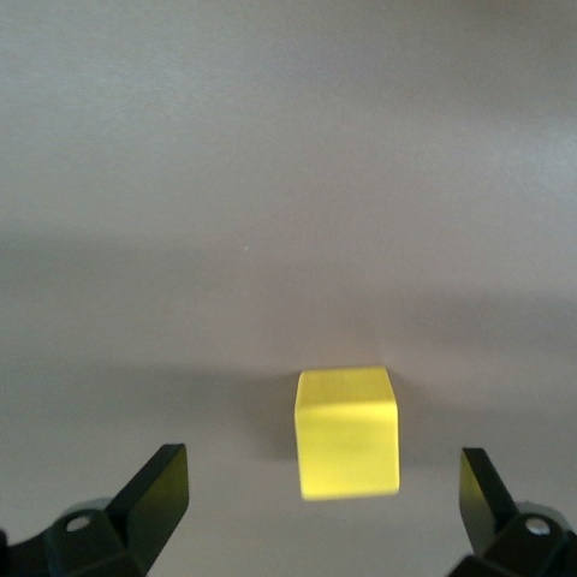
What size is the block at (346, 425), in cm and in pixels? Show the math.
True size ≈ 6.6 cm
Edges: (343, 369), (350, 496)
Apparent size = sqrt((350 - 343)^2 + (496 - 369)^2) = 127 px
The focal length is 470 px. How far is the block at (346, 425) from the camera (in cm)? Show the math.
Depth = focal length * true size / apparent size = 470 * 6.6 / 127 = 24.4 cm
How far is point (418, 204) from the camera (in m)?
0.25
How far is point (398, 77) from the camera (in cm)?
23.5
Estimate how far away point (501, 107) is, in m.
0.24
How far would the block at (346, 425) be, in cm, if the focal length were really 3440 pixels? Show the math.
Depth = focal length * true size / apparent size = 3440 * 6.6 / 127 = 178.8 cm
